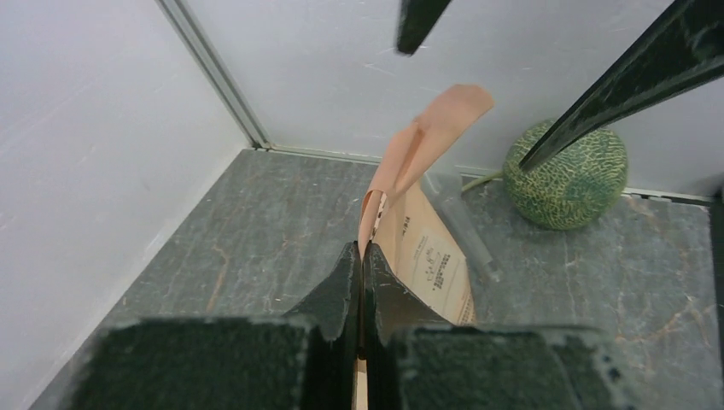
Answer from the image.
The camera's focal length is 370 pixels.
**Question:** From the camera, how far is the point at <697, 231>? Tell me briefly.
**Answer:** The point at <697, 231> sits about 38.5 cm away.

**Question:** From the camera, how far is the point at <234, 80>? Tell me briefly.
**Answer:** The point at <234, 80> sits about 64.8 cm away.

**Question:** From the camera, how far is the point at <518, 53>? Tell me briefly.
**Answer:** The point at <518, 53> sits about 41.6 cm away.

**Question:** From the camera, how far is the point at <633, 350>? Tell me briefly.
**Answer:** The point at <633, 350> sits about 33.4 cm away.

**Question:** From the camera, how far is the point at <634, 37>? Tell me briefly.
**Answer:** The point at <634, 37> sits about 35.7 cm away.

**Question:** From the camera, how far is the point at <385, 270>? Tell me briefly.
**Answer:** The point at <385, 270> sits about 11.2 cm away.

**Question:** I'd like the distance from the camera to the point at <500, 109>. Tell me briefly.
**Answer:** Around 48.4 cm.

